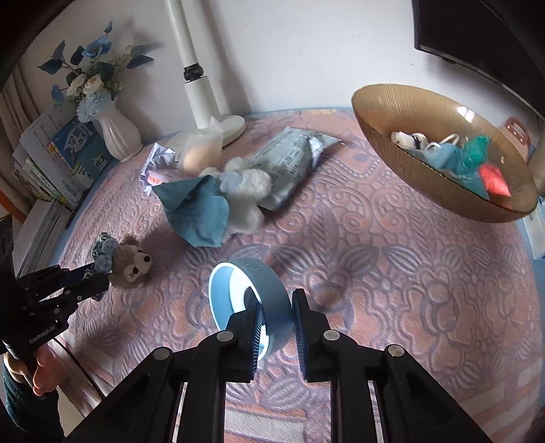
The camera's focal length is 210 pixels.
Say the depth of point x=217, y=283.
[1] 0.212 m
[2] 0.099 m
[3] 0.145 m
3
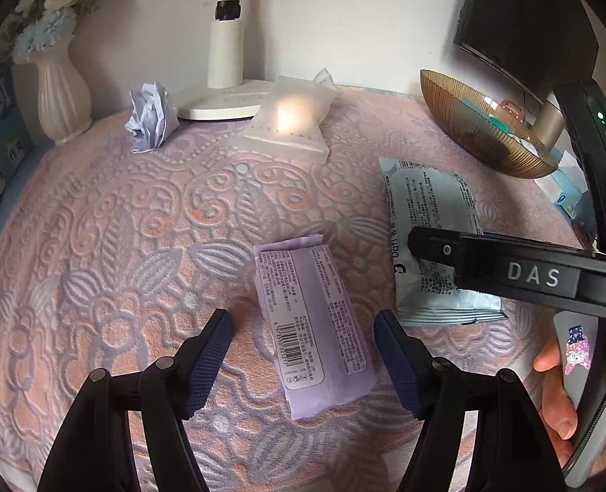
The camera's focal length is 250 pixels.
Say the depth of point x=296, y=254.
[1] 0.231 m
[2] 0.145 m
2
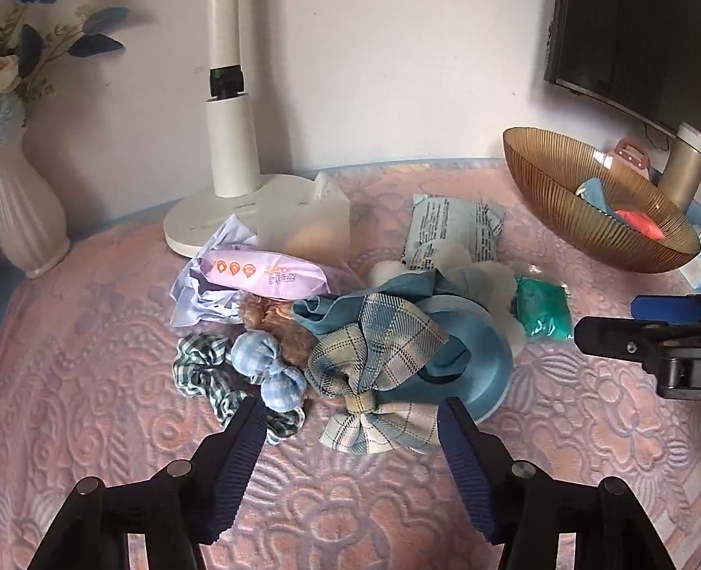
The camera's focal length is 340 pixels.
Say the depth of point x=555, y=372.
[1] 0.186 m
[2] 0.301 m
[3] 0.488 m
1
